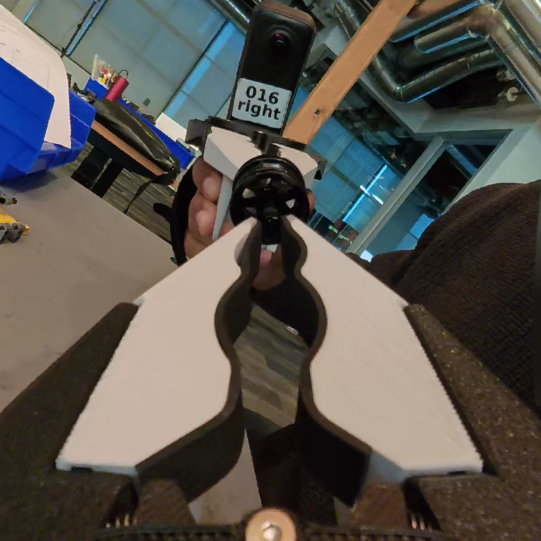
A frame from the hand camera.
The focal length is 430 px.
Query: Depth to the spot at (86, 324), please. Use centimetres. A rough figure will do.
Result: 30
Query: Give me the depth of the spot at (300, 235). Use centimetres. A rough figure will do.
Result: 12
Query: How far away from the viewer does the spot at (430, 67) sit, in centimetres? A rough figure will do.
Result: 371
